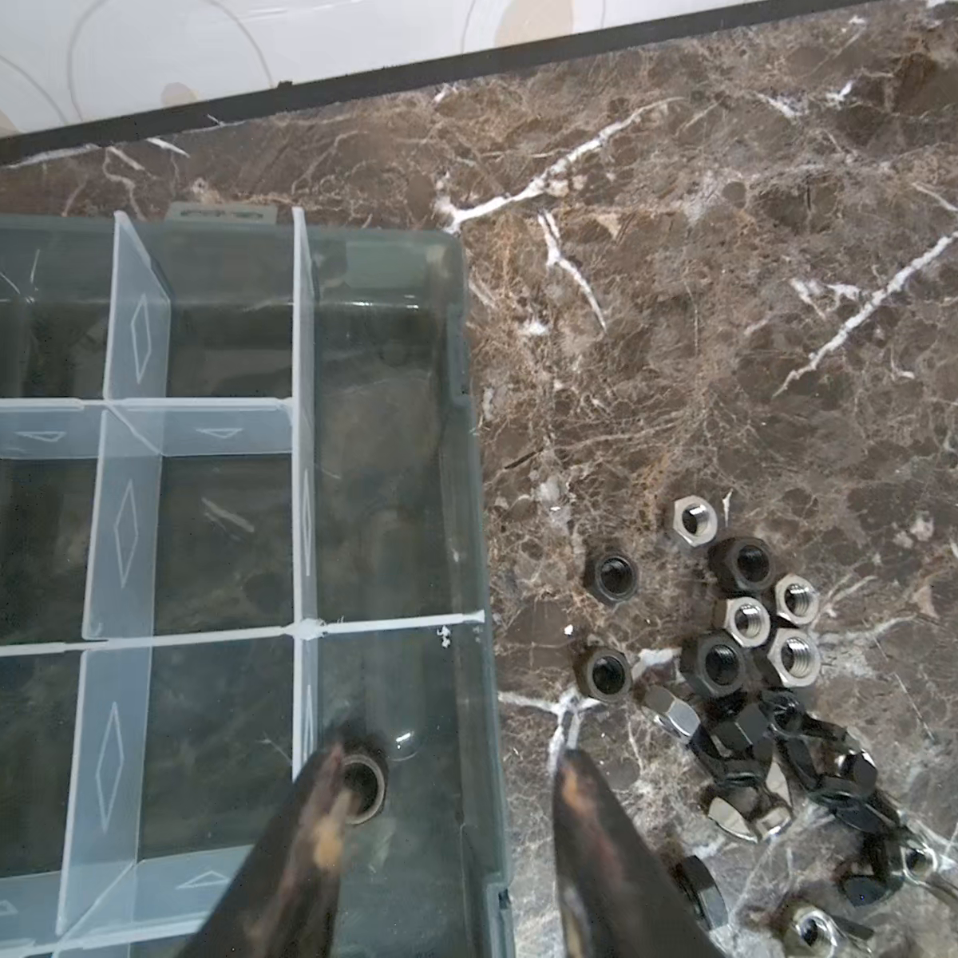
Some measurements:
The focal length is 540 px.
If the goal is to move the gripper away from the silver nut seen at [743, 616], is the correct sideways direction left or right? -> Left
How should the gripper move sideways to get away from the black nut seen at [743, 556]: to the left or to the right? -> Left
